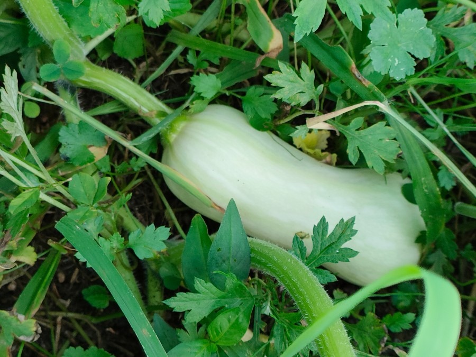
**How far should the jaws open to grab the long green grass blade at <219, 48>?**
0.4 inches.

**What is the distance between the pale green gourd at <291, 192> and the grass blade at <38, 286>, measured point to point?
(1) 13.5 inches (2) 9.4 inches (3) 6.6 inches**
(2) 9.4 inches

**Along whichever side is longest, how long is the pale green gourd?
(1) 4.9 inches (2) 10.0 inches**
(2) 10.0 inches

